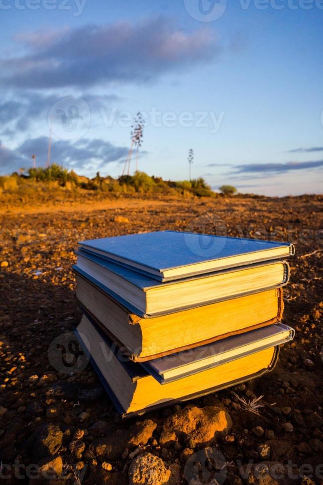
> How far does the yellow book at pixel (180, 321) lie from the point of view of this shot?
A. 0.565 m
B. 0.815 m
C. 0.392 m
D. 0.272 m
C
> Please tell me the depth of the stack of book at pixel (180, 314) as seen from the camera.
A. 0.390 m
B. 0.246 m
A
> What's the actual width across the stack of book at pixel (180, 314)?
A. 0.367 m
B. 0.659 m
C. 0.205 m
C
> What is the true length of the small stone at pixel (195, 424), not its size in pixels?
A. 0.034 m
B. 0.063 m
B
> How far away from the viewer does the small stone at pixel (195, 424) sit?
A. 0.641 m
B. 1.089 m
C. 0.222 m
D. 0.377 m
D
